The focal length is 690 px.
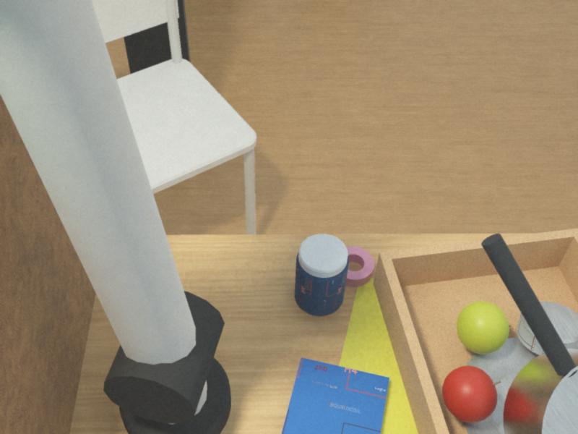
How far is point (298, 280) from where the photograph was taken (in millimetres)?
947

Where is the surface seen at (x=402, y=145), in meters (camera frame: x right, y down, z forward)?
(0.398, -0.249, 2.416)

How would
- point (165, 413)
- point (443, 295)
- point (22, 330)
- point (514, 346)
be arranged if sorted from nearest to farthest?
point (22, 330) < point (165, 413) < point (514, 346) < point (443, 295)

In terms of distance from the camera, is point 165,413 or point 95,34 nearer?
point 95,34

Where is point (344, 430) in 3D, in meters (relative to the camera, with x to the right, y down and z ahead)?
(0.069, 0.266, 0.862)

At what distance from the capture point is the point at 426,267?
991 mm

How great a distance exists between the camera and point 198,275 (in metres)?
1.026

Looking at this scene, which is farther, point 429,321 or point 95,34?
point 429,321

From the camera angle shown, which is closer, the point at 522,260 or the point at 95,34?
the point at 95,34

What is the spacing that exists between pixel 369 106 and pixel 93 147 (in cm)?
211.7

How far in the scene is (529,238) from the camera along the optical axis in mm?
990

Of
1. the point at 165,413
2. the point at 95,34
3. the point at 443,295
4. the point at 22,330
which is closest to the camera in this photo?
the point at 95,34

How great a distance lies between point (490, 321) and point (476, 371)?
76 mm

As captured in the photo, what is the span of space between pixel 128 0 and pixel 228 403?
1213mm

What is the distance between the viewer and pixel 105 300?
0.653 m

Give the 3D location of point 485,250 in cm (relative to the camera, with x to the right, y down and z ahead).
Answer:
(20.1, 3.4, 70.5)

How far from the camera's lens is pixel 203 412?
0.849 metres

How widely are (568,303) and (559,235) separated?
101 mm

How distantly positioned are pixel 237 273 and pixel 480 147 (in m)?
1.614

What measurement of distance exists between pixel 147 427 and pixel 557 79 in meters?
2.347

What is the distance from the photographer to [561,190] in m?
2.294

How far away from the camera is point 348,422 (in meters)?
0.868

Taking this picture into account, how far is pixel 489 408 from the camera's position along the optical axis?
826mm
